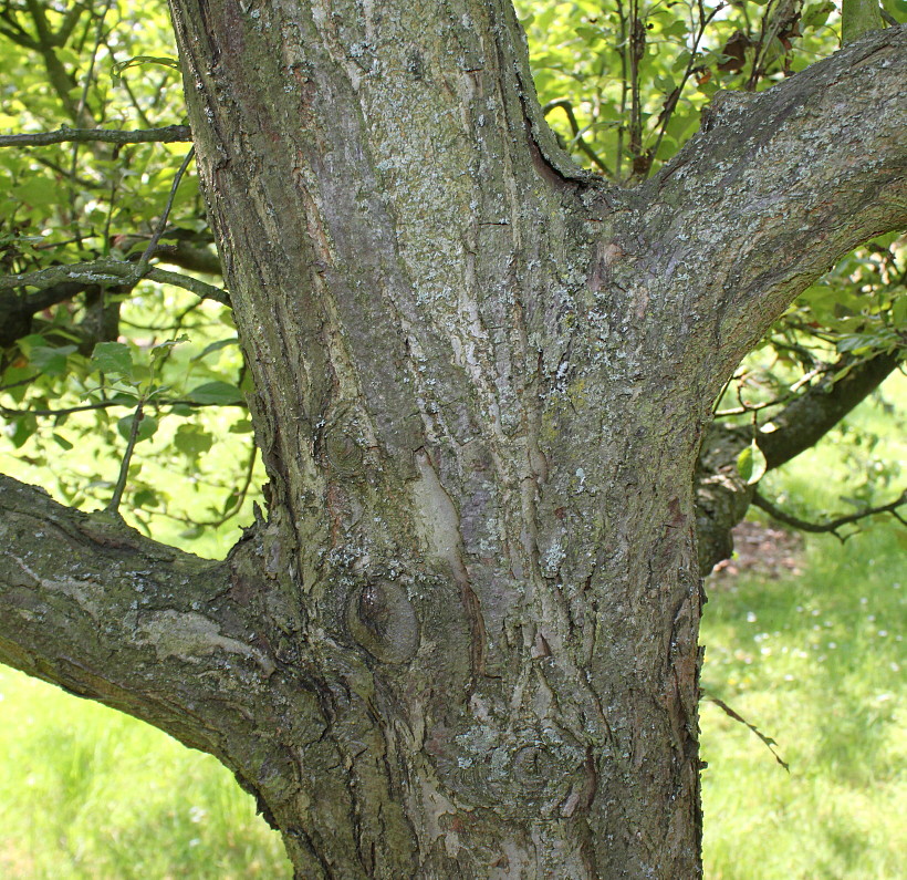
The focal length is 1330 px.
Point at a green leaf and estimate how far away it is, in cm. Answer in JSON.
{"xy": [216, 393], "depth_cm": 99.3}
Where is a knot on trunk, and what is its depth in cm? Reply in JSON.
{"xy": [383, 621], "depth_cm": 79.0}
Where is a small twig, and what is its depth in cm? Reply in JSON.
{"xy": [165, 214], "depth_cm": 89.9}
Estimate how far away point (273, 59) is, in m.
0.757
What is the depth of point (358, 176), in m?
0.759
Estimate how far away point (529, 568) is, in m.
0.785
